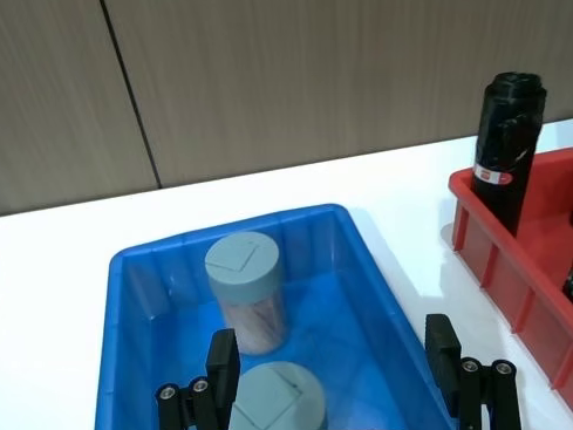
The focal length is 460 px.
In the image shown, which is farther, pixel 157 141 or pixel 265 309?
pixel 157 141

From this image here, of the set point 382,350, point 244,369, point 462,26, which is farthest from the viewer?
point 462,26

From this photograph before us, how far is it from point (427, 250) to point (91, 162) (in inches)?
14.12

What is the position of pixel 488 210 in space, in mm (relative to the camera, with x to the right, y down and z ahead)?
(155, -4, 347)

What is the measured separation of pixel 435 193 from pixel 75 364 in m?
0.368

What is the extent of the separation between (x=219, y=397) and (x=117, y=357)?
13.4 cm

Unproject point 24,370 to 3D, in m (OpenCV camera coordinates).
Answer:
(-0.198, 0.117, 0.366)

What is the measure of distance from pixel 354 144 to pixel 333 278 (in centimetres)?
20.8

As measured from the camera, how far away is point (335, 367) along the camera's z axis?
33.5cm

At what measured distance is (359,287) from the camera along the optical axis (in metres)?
0.336

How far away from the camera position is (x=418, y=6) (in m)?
0.458

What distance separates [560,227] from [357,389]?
251 mm

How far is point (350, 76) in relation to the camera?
0.494 m

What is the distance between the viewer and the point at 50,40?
0.421 metres

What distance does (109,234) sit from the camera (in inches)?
18.92

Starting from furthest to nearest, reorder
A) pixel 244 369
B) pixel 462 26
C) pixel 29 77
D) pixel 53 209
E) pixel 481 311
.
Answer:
pixel 53 209, pixel 462 26, pixel 29 77, pixel 481 311, pixel 244 369

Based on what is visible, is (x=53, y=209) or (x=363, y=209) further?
(x=53, y=209)

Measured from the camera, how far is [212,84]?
0.474 meters

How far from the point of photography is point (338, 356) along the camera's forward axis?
13.41 inches

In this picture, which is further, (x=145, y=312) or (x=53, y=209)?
(x=53, y=209)

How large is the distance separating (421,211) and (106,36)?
34.9 centimetres

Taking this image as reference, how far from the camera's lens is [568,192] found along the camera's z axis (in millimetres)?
413

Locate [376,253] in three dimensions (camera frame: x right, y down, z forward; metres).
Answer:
(0.084, 0.035, 0.427)
